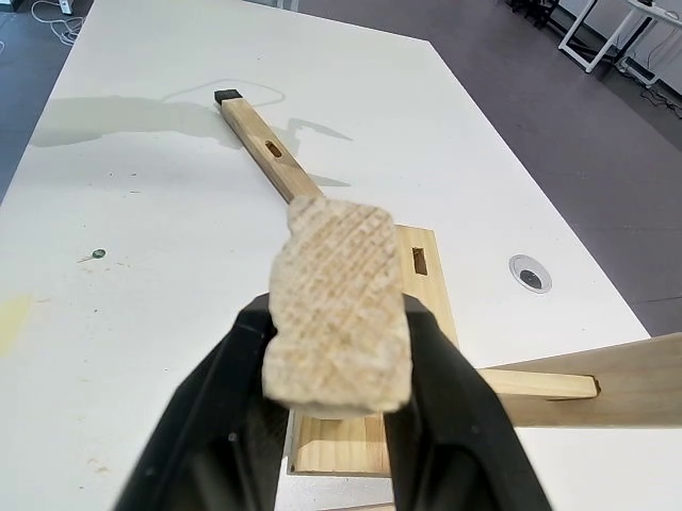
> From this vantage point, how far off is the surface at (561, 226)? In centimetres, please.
46 centimetres
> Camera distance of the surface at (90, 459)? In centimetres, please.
19 centimetres
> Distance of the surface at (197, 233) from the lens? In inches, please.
12 inches
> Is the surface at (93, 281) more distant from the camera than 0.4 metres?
no
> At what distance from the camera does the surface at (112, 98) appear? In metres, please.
0.38 metres
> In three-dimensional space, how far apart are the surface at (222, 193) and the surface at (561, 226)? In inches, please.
18 inches
